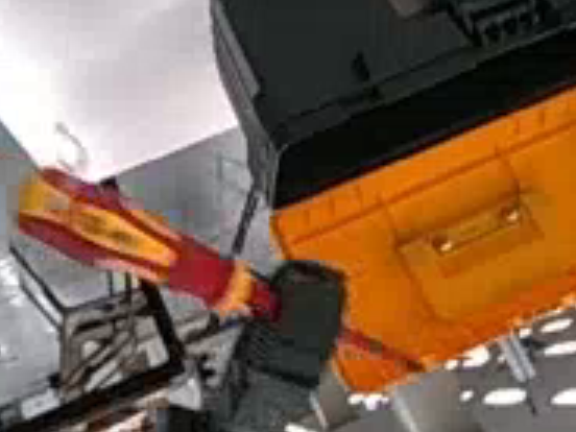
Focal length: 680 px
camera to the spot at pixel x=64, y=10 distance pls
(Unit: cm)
about 44.8 centimetres
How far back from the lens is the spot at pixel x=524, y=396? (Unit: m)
about 7.350 metres
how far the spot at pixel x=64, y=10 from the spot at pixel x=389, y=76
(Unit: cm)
about 22.7 centimetres
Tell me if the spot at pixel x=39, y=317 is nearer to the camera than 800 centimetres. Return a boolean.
true
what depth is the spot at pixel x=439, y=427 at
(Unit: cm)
about 727.8 centimetres
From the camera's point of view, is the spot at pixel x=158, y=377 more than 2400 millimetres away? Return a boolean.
false
